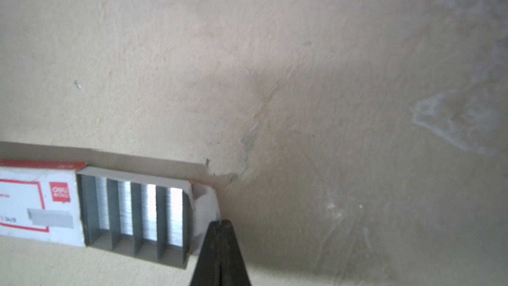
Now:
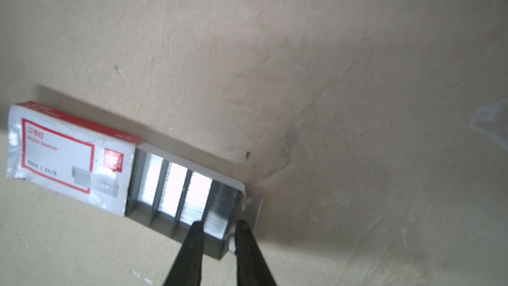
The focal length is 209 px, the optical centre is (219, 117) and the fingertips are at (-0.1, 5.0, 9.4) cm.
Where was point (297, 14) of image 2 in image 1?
[243, 23]
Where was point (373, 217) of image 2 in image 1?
[334, 218]
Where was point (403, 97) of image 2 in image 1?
[348, 96]
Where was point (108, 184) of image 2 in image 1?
[62, 217]
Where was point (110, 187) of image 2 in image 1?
[65, 219]
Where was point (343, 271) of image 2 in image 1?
[312, 278]
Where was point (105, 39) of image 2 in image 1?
[64, 55]
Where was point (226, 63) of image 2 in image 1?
[180, 72]
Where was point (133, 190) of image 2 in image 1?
[88, 217]
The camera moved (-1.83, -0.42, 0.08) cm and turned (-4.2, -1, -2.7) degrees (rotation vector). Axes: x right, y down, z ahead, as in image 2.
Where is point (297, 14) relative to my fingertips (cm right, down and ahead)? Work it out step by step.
In image 1: (243, 23)
Lens distortion: small
Without the rotation = (243, 23) rotated by (4.2, 1, 2.7) degrees = (253, 5)
Parallax in x = 253 − 297 = -44 px
Pixels from centre = 253 − 219 = 34 px
Depth = (focal length × move right − pixels from centre × move ahead) / parallax = (209 × (-1.83) − 34 × 0.08) / (-44) = (-382.47 − 2.72) / (-44) = -385.19 / (-44) = 8.8 cm
Right of the camera ≈ 3.3 cm
Down from the camera ≈ -4.0 cm
Offset = (right, down, depth) − fingertips = (3.3, -4.0, 8.8) − (-0.1, 5.0, 9.4) = (3.4, -9.0, -0.6) cm
Between the fingers? no
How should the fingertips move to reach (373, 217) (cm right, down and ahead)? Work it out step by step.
In image 1: (334, 218)
Lens distortion: small
Without the rotation = (334, 218) rotated by (4.2, 1, 2.7) degrees = (330, 206)
Parallax in x = 330 − 373 = -43 px
Pixels from centre = 330 − 219 = 111 px
Depth = (focal length × move right − pixels from centre × move ahead) / parallax = (209 × (-1.83) − 111 × 0.08) / (-43) = (-382.47 − 8.88) / (-43) = -391.35 / (-43) = 9.1 cm
Right of the camera ≈ 6.7 cm
Down from the camera ≈ 4.1 cm
Offset = (right, down, depth) − fingertips = (6.7, 4.1, 9.1) − (-0.1, 5.0, 9.4) = (6.8, -0.9, -0.3) cm
Between the fingers? no
